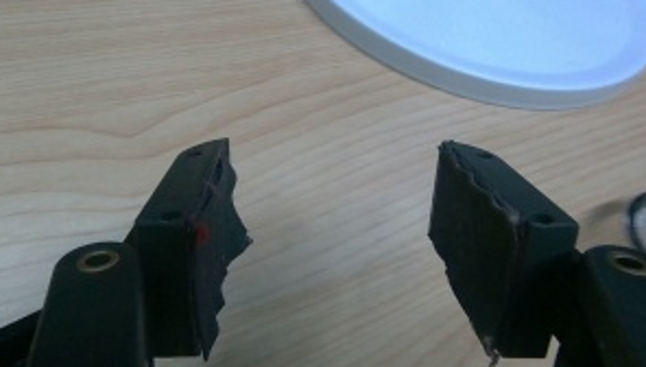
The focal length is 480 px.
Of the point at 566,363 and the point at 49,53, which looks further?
the point at 49,53

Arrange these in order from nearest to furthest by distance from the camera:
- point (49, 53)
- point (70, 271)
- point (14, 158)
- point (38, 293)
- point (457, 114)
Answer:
point (70, 271)
point (38, 293)
point (14, 158)
point (49, 53)
point (457, 114)

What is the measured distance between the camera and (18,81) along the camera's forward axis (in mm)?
165

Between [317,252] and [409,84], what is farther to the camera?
[409,84]

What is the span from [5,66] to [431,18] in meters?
0.183

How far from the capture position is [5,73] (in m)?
0.166

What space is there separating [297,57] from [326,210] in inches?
3.00

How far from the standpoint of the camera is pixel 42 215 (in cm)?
14.0

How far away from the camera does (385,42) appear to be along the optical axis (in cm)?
20.7

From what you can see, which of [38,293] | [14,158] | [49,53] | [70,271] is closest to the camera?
[70,271]

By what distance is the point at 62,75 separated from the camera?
17.1 centimetres

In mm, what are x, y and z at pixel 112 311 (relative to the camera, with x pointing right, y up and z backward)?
(-27, -17, -60)

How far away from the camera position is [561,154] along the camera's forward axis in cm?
20.6

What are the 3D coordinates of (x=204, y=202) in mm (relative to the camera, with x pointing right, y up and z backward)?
(-20, -3, -80)

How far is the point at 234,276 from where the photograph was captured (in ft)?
0.472

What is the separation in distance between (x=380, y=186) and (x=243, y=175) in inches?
1.97

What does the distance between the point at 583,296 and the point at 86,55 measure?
18.2 centimetres

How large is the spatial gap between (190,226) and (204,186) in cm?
1.2

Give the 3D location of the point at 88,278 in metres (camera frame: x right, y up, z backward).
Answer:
(-0.033, -0.014, -0.066)

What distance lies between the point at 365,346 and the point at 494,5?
7.43 inches

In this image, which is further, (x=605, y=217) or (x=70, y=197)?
(x=605, y=217)

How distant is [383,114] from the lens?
0.196 m

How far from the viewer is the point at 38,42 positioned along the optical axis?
0.582 feet
